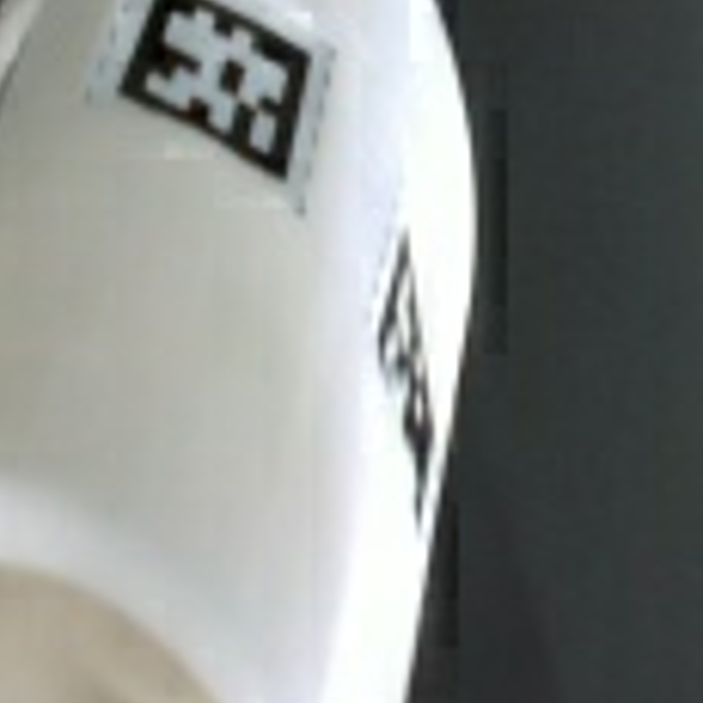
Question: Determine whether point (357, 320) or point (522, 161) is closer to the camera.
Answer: point (357, 320)

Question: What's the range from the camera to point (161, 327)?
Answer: 96mm

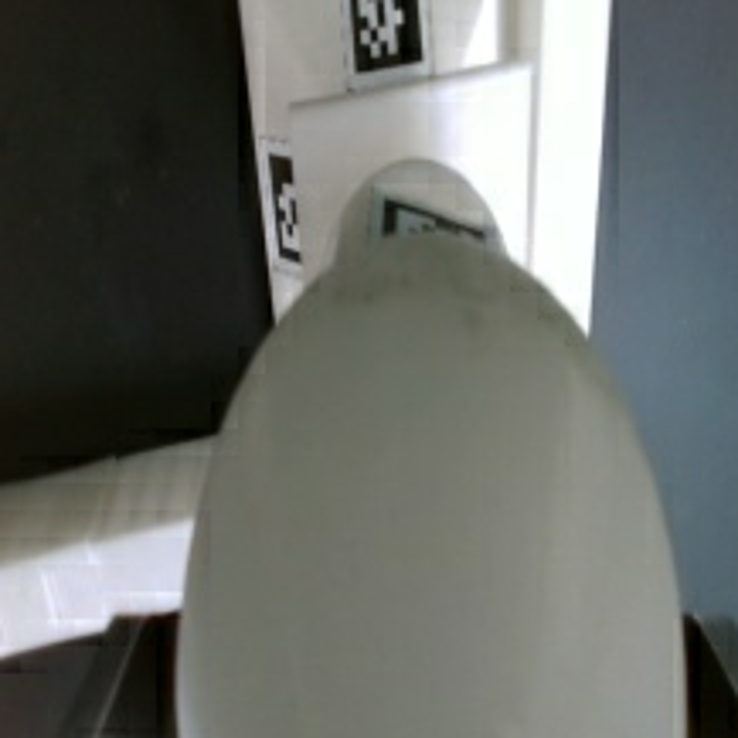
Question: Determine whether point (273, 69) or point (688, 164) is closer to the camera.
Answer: point (273, 69)

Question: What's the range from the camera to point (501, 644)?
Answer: 62mm

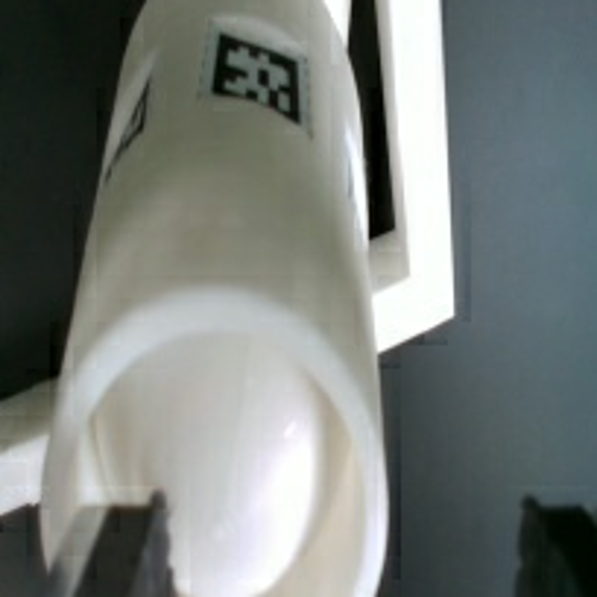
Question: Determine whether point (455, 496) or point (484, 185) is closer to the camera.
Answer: point (484, 185)

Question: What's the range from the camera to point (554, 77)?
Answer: 225mm

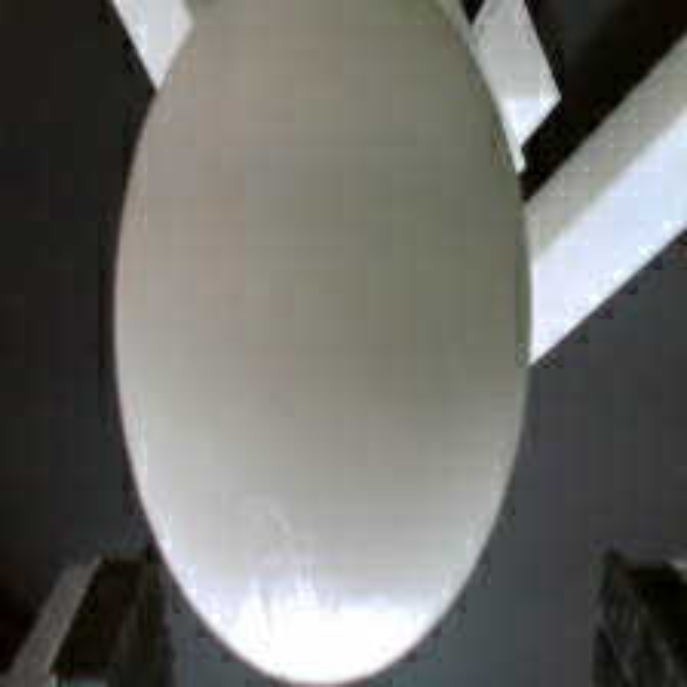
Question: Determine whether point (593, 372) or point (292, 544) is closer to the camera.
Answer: point (292, 544)

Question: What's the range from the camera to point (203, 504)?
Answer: 77mm

